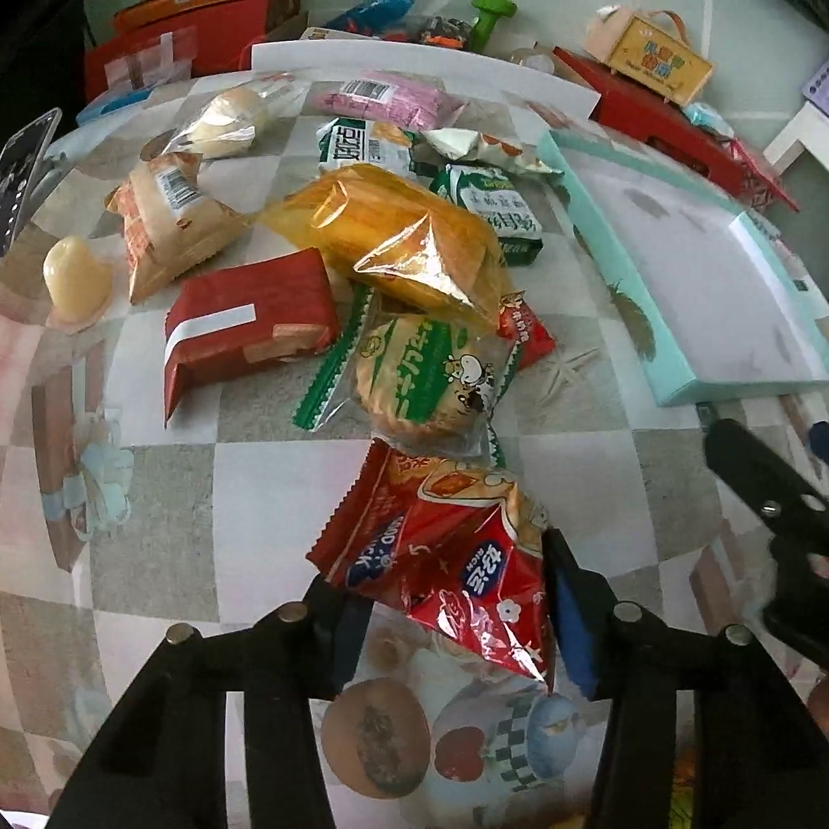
Prompt: Suppose a depth-based mist overlay is applied to the picture. Which of the green cracker packet at (426, 377) or the red snack packet at (450, 542) would be hidden less by the mist?
Response: the red snack packet

Prompt: For which would a laser rangefinder at the camera measure a longer light flight time: the red snack packet at (450, 542) or the green cracker packet at (426, 377)?
Response: the green cracker packet

